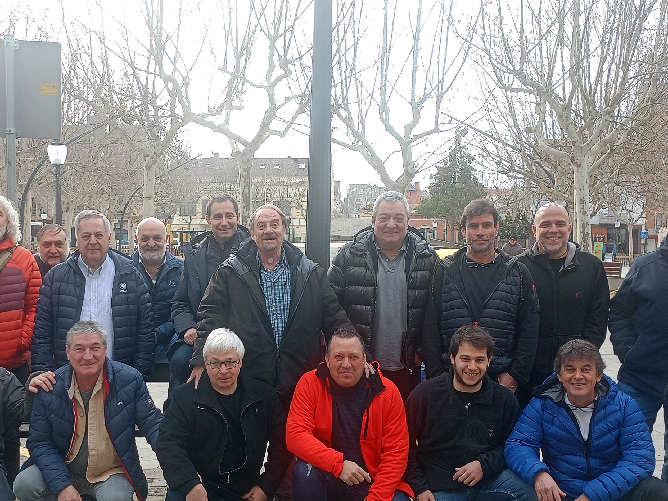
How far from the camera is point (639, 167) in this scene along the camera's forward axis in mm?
41637

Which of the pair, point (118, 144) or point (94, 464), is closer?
point (94, 464)

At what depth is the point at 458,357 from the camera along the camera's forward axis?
15.2 feet

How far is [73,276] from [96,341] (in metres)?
0.79

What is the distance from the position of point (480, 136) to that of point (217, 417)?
1948cm

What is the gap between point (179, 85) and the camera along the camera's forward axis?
18520mm

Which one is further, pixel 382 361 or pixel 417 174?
pixel 417 174

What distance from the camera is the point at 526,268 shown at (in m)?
5.15

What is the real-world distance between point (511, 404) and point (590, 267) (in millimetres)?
1068

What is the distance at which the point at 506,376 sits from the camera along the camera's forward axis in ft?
16.4

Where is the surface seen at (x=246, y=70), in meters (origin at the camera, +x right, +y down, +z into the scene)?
(-1.88, -3.83, 17.46)

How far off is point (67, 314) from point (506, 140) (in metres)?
23.1

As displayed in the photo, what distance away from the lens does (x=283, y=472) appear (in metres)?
4.83

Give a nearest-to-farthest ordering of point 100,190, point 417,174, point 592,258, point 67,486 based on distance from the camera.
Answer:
point 67,486, point 592,258, point 417,174, point 100,190

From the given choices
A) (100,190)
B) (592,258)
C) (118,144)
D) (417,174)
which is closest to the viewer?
(592,258)

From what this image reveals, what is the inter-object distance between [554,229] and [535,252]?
19cm

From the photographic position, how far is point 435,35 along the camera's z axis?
53.6ft

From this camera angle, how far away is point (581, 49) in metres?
15.8

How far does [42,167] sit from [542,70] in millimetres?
26111

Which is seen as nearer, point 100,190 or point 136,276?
point 136,276

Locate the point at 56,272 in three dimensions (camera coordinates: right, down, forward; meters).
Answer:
(-1.81, 0.14, 5.15)

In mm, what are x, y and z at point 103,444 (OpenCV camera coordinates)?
(-1362, 1145, 4626)

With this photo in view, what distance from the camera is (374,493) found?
450 cm
